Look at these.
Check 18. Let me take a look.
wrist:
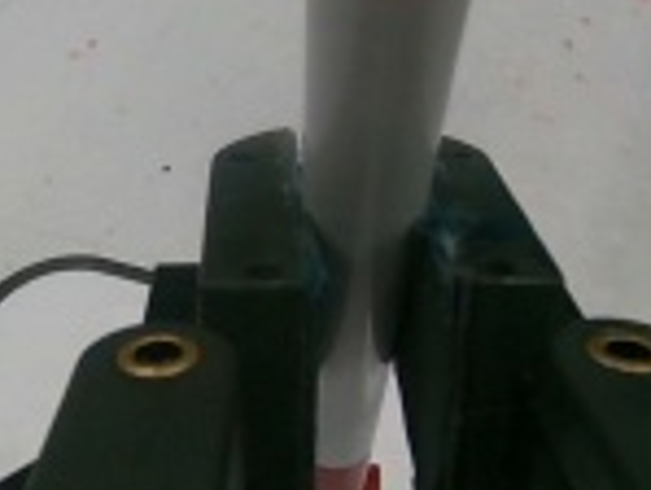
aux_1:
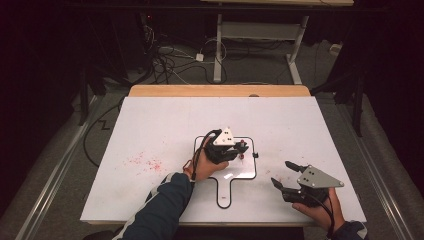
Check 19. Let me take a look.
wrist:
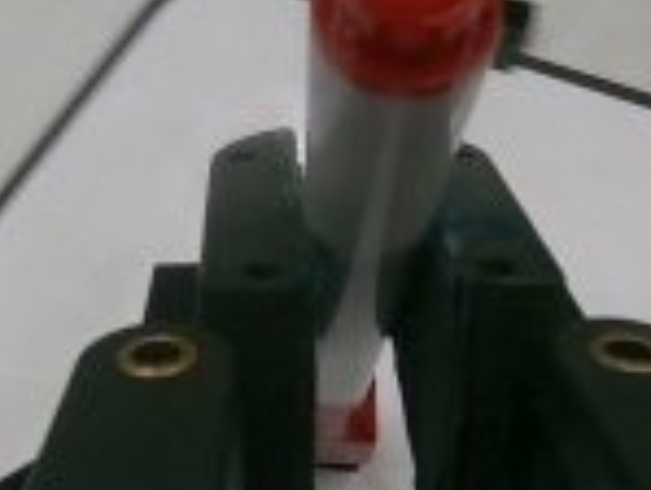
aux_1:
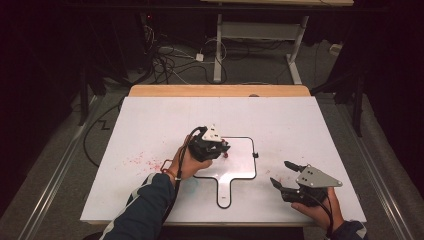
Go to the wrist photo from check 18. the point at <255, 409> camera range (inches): 3.3
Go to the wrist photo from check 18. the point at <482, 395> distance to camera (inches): 3.4
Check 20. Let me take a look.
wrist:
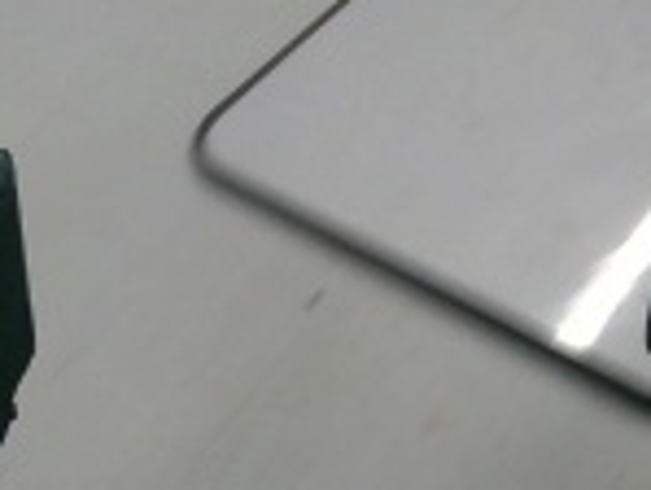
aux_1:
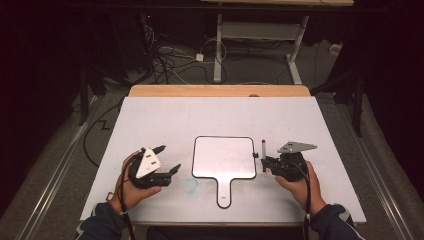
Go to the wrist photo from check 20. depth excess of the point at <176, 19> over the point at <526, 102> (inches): 2.9
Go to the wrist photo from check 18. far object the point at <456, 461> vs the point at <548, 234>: point at <548, 234>
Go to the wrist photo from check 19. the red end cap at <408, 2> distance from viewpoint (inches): 2.7
